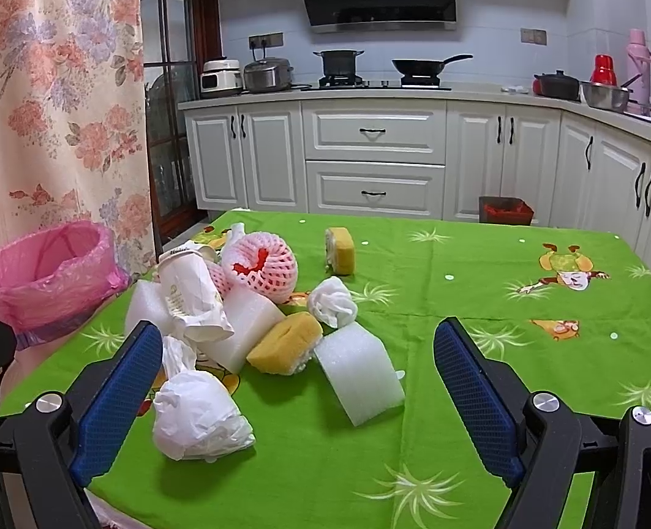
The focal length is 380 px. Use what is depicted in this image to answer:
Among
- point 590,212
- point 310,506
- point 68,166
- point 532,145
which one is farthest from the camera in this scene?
point 532,145

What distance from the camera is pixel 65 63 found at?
1.872 ft

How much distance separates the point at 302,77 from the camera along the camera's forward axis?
225.5 cm

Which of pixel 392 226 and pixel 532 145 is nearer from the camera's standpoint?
pixel 392 226

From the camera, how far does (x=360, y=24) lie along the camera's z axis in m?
1.992

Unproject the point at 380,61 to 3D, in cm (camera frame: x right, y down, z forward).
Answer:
(35.9, -123.7, 207.4)

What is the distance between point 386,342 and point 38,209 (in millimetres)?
682

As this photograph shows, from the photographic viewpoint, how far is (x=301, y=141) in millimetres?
1919

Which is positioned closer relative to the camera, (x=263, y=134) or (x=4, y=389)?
(x=4, y=389)

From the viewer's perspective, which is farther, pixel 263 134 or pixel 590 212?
pixel 263 134

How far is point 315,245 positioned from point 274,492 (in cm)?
41.5

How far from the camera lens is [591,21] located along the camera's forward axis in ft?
4.197

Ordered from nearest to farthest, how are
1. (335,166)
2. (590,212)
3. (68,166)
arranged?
(68,166) → (590,212) → (335,166)

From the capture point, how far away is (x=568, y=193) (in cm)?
142.0

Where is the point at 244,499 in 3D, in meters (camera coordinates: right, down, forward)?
(-0.057, 0.180, 0.241)

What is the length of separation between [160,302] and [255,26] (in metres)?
2.483

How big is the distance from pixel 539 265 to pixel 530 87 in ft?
6.438

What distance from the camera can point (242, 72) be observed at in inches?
83.95

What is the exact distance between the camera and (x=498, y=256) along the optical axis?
1.784ft

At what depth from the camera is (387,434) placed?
0.290m

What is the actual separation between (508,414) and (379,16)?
7.689 ft

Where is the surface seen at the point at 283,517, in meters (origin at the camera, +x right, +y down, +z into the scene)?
(-0.027, 0.184, 0.228)

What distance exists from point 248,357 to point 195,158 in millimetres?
2076
